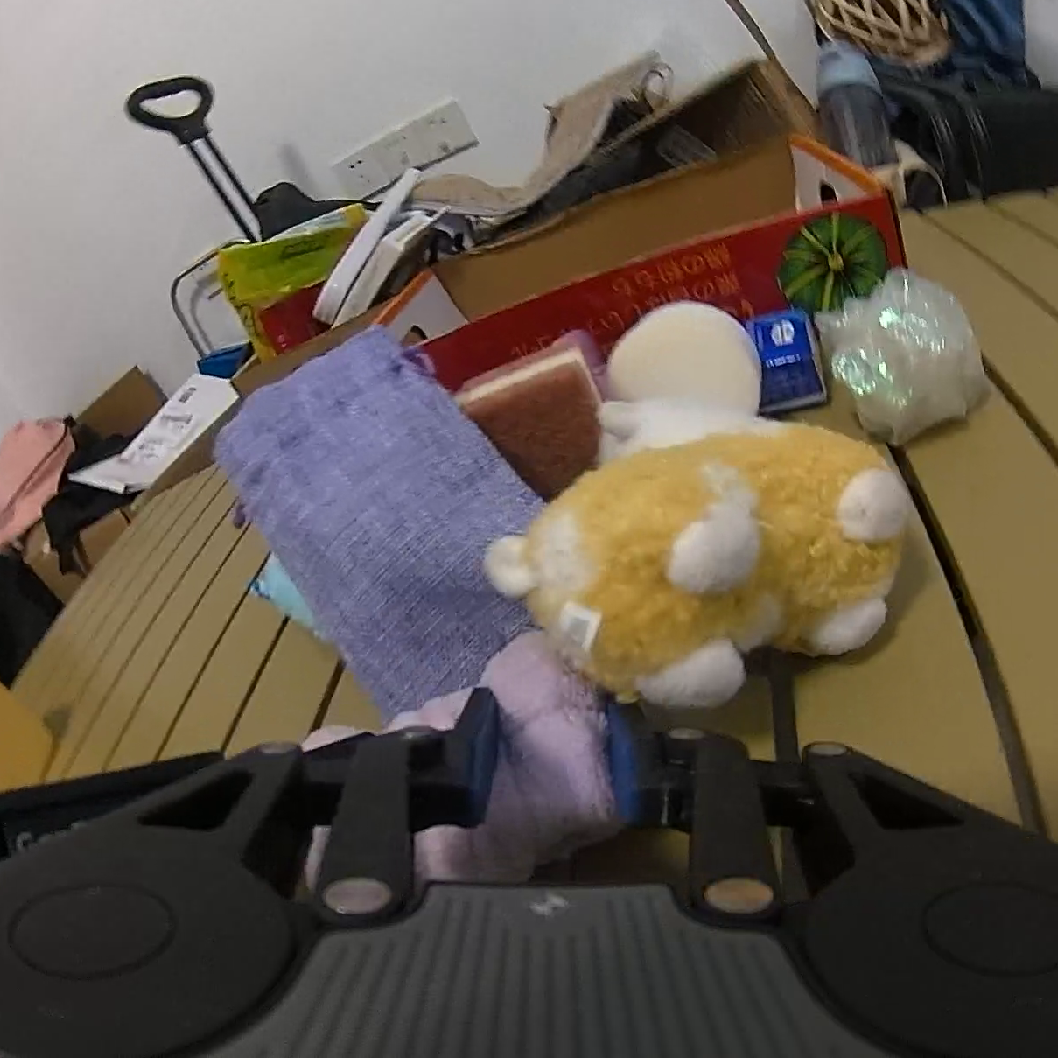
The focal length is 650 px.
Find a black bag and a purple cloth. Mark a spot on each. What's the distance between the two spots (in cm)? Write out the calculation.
Black bag: pixel (988, 139), depth ≈ 33.6 cm
Purple cloth: pixel (371, 486), depth ≈ 21.2 cm
Difference across the image ≈ 49.1 cm
Depth difference = 33.6 − 21.2 = 12.4 cm
Total distance = √(difference across the image² + depth difference²) = √(49.1² + 12.4²) = 50.6 cm
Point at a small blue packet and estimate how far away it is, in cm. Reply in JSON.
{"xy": [784, 337], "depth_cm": 26.1}
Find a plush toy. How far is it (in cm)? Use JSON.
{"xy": [682, 557], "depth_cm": 13.1}
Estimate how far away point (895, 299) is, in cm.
20.3
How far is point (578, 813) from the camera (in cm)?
12.3
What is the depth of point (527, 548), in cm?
15.1
